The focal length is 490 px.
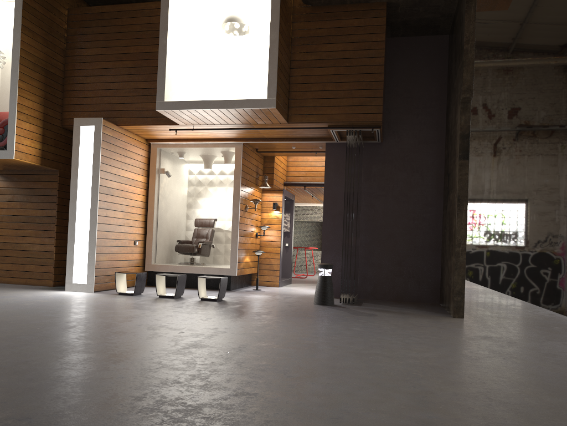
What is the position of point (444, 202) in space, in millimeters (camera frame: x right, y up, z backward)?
(2936, 642, -8921)

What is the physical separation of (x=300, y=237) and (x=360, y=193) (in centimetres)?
1128

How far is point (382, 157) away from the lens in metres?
9.47

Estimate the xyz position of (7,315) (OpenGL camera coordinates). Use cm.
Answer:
(-321, -91, -570)

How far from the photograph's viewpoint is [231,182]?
1171 cm

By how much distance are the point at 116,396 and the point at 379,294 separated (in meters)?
7.10

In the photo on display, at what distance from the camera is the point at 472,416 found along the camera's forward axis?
9.24 ft

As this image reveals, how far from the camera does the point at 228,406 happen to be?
9.19ft

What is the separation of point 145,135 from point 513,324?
7.41 m

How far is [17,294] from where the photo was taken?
782cm

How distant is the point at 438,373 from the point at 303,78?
602 cm

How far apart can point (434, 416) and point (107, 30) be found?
913 cm

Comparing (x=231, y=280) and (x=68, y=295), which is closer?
(x=68, y=295)

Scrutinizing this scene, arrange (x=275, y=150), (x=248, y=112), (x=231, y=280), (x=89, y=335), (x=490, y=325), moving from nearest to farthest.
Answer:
(x=89, y=335) → (x=490, y=325) → (x=248, y=112) → (x=231, y=280) → (x=275, y=150)

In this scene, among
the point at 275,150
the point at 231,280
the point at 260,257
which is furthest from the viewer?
the point at 260,257

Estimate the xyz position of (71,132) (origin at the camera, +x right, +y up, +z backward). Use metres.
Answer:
(-4.19, 2.08, -9.70)

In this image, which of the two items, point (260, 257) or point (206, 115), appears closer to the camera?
point (206, 115)

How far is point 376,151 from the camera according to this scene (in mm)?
9502

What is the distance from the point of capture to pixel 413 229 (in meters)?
9.31

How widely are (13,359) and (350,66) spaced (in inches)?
264

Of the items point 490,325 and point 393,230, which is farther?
point 393,230

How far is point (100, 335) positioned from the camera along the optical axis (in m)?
4.76

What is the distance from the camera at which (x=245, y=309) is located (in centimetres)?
714
